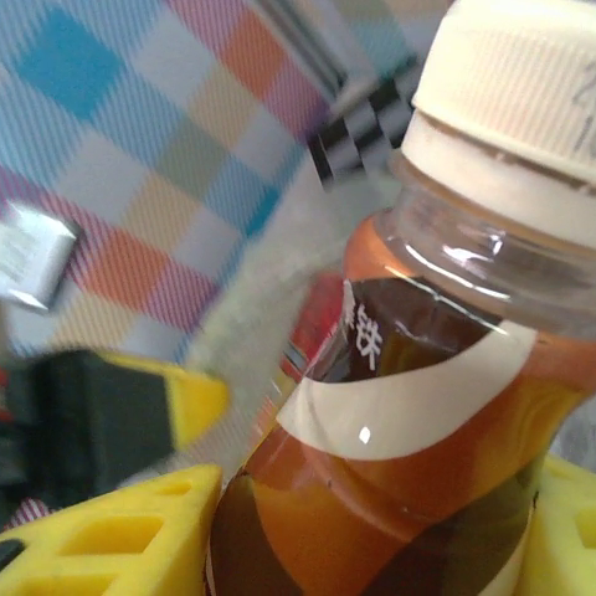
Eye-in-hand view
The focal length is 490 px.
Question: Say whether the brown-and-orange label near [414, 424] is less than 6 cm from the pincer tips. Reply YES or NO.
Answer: YES

